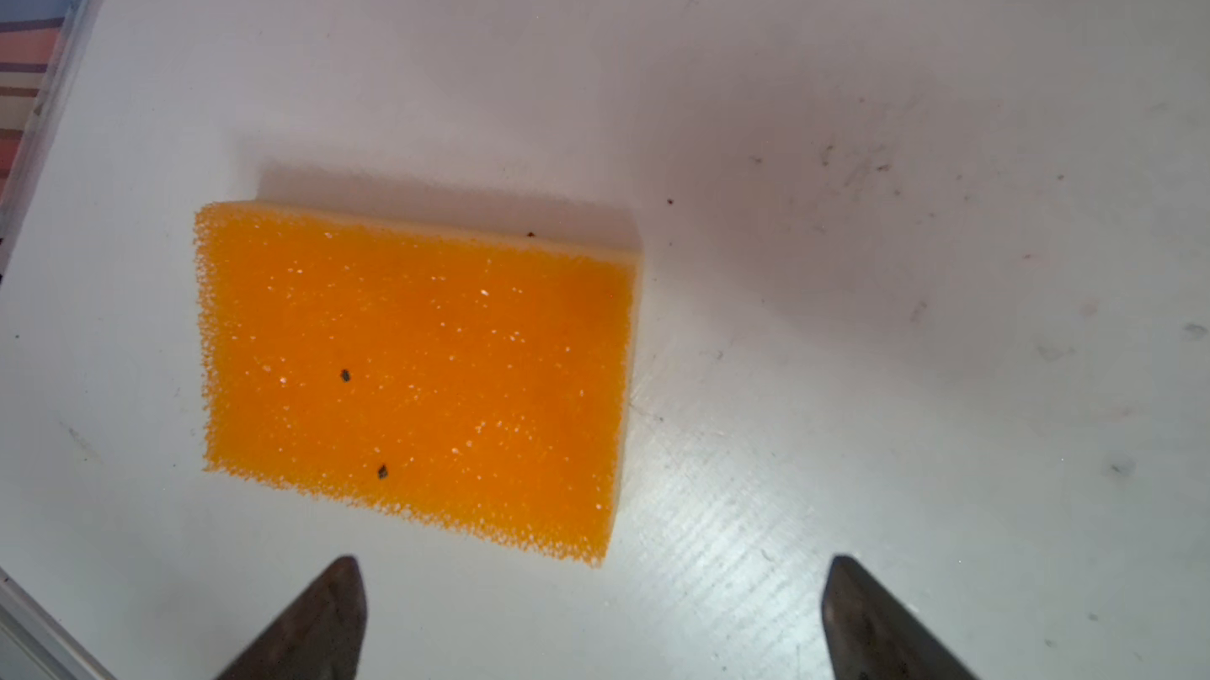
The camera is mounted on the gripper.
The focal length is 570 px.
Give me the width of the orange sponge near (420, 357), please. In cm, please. 7.1 cm
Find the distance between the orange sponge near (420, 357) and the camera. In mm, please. 140 mm
